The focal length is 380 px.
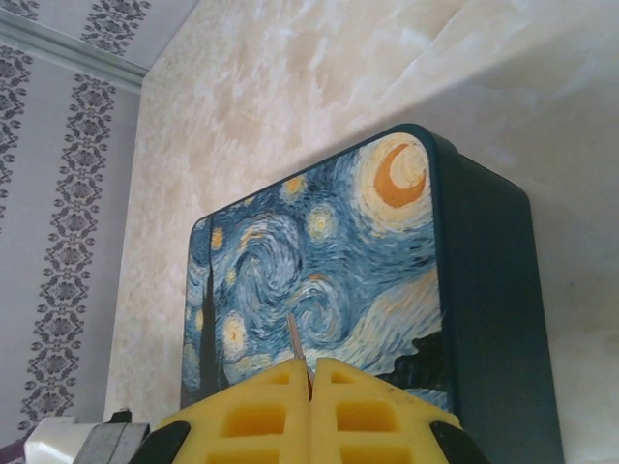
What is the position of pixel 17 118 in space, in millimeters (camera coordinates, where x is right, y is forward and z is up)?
(-488, 628, 197)

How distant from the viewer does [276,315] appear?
0.16m

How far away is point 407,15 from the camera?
0.23 meters

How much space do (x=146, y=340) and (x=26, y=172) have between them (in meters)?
0.38

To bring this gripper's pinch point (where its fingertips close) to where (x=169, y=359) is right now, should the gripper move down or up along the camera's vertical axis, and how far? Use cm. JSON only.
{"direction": "down", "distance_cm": 10.4}

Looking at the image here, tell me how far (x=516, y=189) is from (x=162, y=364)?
0.42 m

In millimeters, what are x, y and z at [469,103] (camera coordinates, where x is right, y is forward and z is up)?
(79, 186, 65)

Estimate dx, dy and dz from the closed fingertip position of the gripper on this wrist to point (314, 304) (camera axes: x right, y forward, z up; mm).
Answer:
(1, 47, 10)

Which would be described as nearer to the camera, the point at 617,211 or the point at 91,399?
the point at 617,211

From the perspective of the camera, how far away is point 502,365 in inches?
4.61

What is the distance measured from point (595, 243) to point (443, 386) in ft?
0.29

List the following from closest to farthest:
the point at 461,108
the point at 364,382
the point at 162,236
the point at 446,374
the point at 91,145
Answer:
the point at 364,382
the point at 446,374
the point at 461,108
the point at 162,236
the point at 91,145

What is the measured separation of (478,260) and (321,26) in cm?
24.7

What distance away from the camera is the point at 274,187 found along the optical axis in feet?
0.56

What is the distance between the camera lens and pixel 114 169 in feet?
2.35

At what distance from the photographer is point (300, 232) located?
15.3cm

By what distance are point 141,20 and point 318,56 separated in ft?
1.60

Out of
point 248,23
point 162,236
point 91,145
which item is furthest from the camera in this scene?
point 91,145

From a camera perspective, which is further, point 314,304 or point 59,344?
point 59,344

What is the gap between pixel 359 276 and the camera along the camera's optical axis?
125 mm

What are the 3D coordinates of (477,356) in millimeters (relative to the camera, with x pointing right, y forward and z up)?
(48, 108, -34)

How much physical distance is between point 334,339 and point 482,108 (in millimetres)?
131

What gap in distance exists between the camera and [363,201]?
129 mm

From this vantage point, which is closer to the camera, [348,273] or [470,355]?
[470,355]

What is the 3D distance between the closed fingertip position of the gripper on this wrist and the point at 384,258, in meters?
0.04

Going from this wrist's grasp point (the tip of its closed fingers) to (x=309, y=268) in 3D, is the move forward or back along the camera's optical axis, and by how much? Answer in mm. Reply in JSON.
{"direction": "forward", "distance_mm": 52}

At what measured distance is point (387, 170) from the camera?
0.401 feet
